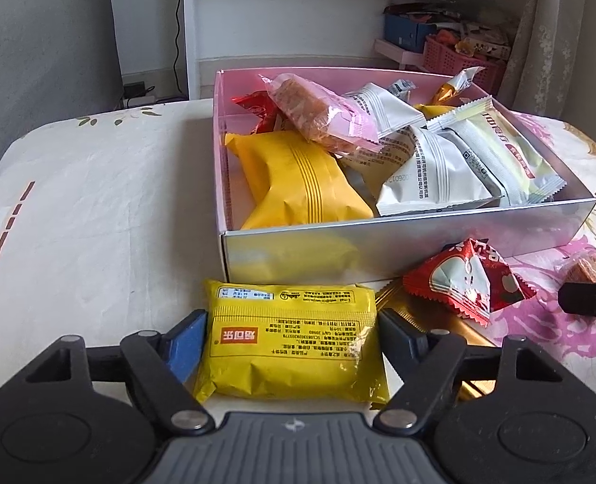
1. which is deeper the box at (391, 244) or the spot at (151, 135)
spot at (151, 135)
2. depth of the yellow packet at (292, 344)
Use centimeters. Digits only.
13.1
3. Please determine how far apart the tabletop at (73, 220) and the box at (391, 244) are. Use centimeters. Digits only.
19.4
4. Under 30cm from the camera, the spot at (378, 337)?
yes
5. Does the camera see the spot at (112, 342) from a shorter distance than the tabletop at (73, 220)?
yes
